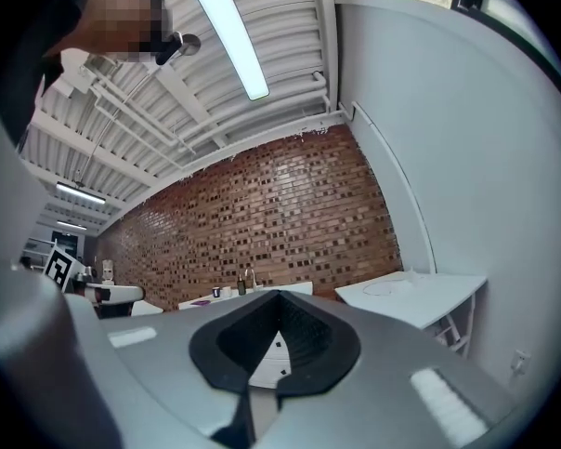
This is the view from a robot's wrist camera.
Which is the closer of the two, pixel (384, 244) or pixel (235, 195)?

Pixel (384, 244)

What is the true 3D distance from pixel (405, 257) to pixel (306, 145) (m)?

About 1.51 metres

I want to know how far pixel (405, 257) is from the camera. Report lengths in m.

About 0.94 metres

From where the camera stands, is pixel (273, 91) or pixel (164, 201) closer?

Pixel (273, 91)

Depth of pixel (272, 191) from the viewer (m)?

About 1.44 metres

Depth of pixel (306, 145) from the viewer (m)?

About 1.47 metres

